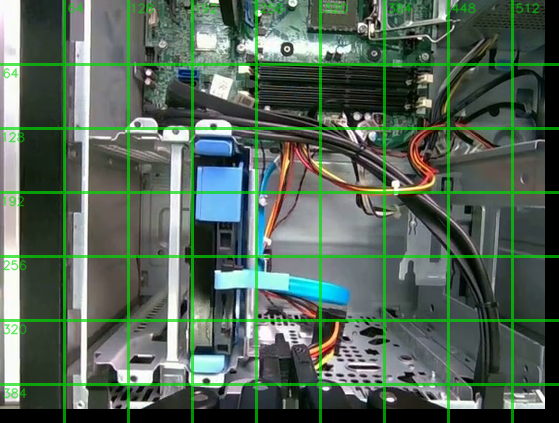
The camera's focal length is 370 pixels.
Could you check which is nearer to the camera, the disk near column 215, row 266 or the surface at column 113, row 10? It looks like the disk near column 215, row 266 is nearer.
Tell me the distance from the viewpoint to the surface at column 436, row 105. 31.5 cm, roughly.
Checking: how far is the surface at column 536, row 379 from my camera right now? Around 18.7 cm.
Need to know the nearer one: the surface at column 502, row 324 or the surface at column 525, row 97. The nearer one is the surface at column 502, row 324.
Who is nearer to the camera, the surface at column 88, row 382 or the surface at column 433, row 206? The surface at column 88, row 382 is closer to the camera.
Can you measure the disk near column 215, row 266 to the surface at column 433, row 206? Around 14.3 cm, point to point.
